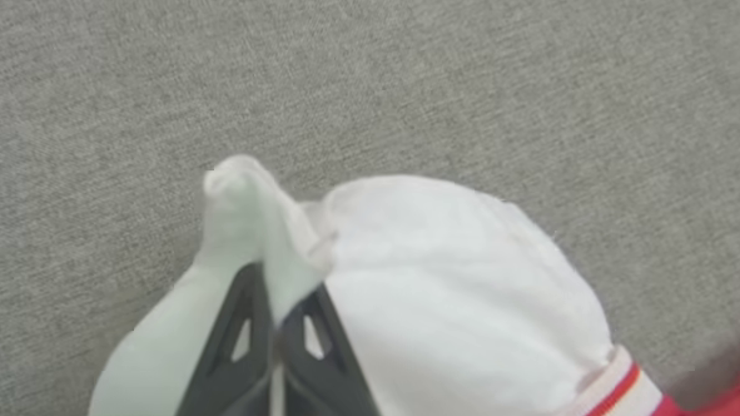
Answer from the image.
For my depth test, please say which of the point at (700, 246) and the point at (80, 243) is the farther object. the point at (700, 246)
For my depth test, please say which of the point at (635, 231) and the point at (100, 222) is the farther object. the point at (635, 231)
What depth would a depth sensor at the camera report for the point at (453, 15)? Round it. roughly 8 inches
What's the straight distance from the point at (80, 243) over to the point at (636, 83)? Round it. roughly 7 inches
